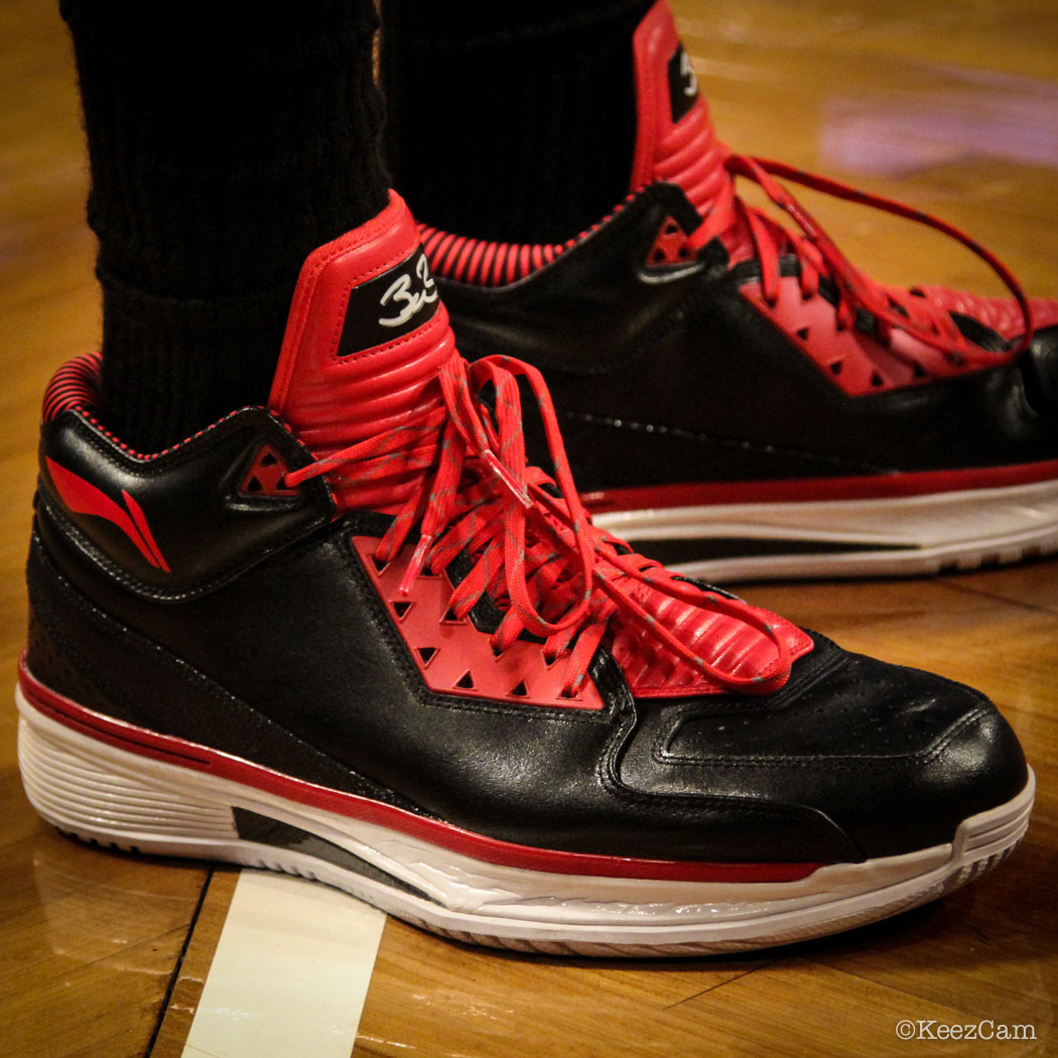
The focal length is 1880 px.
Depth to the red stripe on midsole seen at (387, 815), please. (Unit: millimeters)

I'd say 587 millimeters.

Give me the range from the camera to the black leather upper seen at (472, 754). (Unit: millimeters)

I'd estimate 575 millimeters.

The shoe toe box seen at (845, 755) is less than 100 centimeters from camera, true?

Yep

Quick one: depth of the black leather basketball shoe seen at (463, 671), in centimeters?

Approximately 57.9 centimeters.

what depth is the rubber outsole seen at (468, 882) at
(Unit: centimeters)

It's roughly 58.2 centimeters from the lens.

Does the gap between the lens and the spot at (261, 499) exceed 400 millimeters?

Yep

